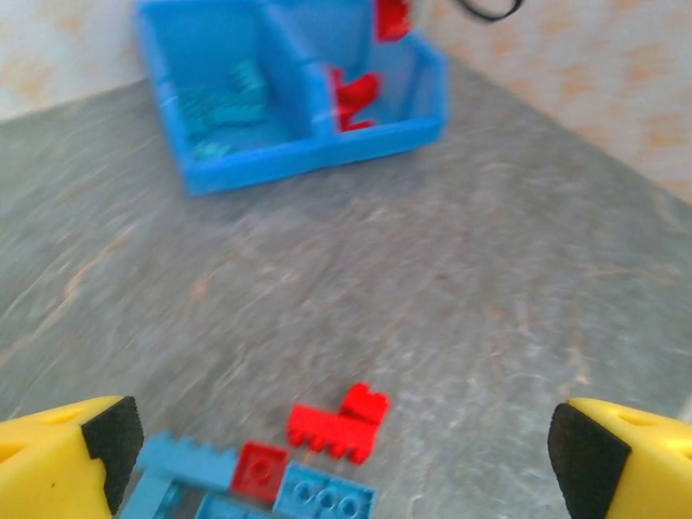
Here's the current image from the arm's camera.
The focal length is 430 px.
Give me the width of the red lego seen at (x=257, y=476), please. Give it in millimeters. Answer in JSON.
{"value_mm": 32}
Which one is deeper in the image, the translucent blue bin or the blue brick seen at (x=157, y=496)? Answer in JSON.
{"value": "translucent blue bin"}
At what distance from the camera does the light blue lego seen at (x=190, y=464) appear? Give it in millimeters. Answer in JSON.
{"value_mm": 280}
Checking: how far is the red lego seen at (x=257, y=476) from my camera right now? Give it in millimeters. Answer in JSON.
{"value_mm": 290}
